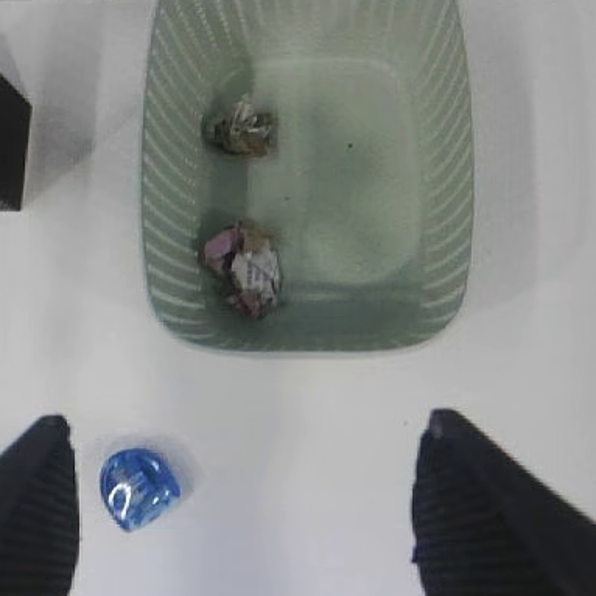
<question>How far must the arm move sideways so the gripper is aligned with the sage-green basket at (343, 42)? In centimetres, please. Write numbers in words.</question>
<answer>Right: seven centimetres</answer>
<question>What vertical offset, in the gripper frame, lies between the sage-green basket at (343, 42) and the gripper's approach axis? In centimetres, please. Write numbers in words.</question>
<answer>Up: one centimetre</answer>
<question>How far does the hand have to reach forward to get level with the sage-green basket at (343, 42)? In centimetres, please. Write numbers in words.</question>
<answer>Thirty-seven centimetres</answer>
